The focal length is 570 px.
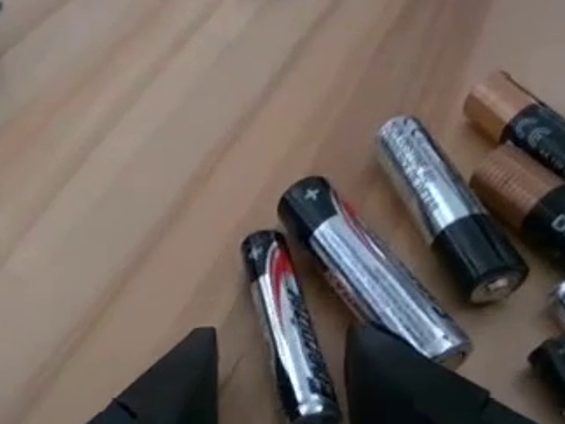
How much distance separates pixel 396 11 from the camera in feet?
0.663

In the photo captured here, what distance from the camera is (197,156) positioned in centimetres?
14.9

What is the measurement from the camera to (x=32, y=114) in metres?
0.162

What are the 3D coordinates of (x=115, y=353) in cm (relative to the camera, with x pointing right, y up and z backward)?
(-3.3, -2.8, -10.7)

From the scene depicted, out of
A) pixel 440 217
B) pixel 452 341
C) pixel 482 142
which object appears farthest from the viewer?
pixel 482 142

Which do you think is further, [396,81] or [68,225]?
[396,81]

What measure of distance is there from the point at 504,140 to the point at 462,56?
4.6cm

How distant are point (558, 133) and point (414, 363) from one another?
0.078 metres

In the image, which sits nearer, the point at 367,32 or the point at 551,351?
the point at 551,351

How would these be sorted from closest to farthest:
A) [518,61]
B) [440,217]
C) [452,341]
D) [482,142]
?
[452,341]
[440,217]
[482,142]
[518,61]

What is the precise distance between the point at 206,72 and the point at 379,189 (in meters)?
0.070

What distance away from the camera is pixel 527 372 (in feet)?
0.353

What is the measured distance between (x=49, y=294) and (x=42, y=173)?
0.041 meters

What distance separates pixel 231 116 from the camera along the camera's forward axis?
16.1 cm

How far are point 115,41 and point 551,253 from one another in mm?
147

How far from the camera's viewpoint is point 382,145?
0.471 ft

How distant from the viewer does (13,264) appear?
12.2 cm

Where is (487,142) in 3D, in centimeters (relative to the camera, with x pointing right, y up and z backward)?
(5.2, 1.8, -15.4)

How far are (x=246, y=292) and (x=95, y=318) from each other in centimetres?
3.2

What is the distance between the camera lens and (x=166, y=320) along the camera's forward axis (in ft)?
0.371

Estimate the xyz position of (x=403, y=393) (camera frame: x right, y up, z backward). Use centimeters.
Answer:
(1.6, -2.5, -7.7)

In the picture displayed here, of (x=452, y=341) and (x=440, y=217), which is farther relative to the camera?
(x=440, y=217)

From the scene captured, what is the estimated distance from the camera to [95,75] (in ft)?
0.576
